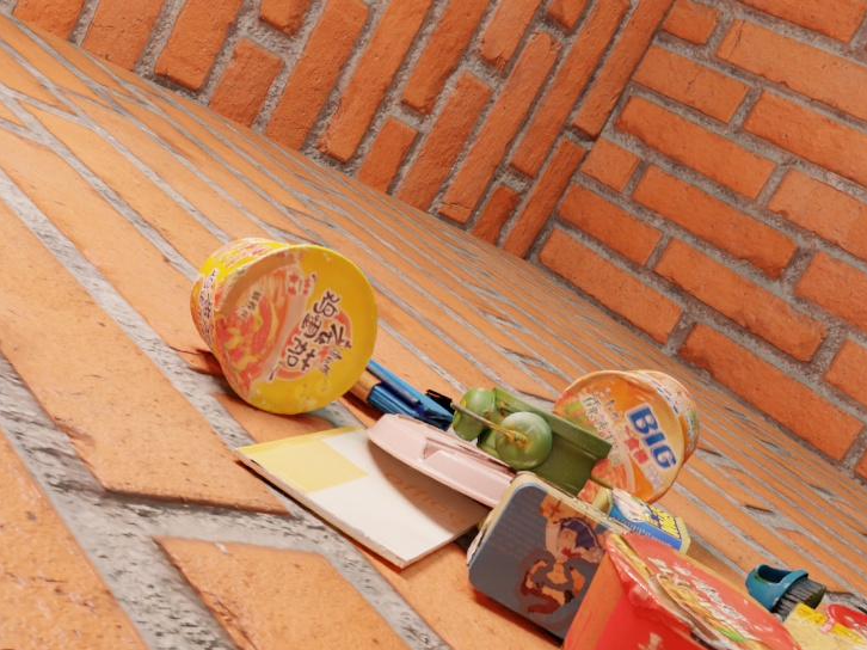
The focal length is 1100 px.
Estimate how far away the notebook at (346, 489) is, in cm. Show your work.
Edges: (237, 448), (485, 514)
Physical span ≈ 19.5 cm
Span in the image = √((485 − 237)² + (514 − 448)²) = 257 px
Depth = focal length × physical span / span in the image = 1100 × 19.5 / 257 = 83.5 cm
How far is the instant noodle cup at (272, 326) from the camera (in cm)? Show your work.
Edges: (192, 317), (377, 317)
Physical span ≈ 15.3 cm
Span in the image = 377 − 192 = 185 px
Depth = focal length × physical span / span in the image = 1100 × 15.3 / 185 = 91.0 cm
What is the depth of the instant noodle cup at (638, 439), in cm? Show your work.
Edges: (553, 412), (696, 412)
Physical span ≈ 15.4 cm
Span in the image = 696 − 553 = 143 px
Depth = focal length × physical span / span in the image = 1100 × 15.4 / 143 = 118.5 cm
